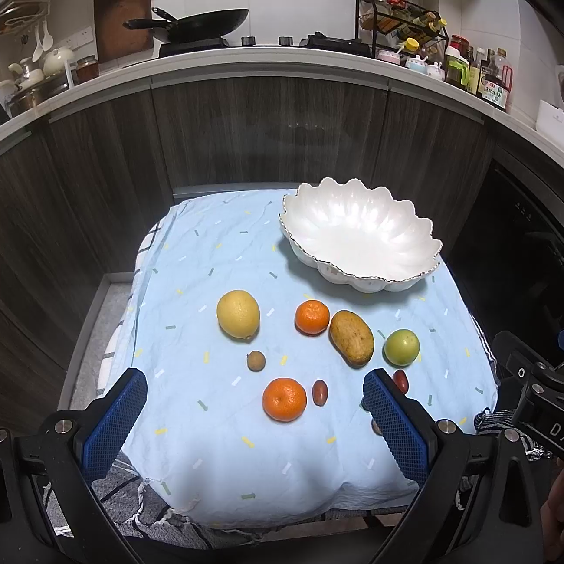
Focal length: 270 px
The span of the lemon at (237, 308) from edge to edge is 52 millimetres.
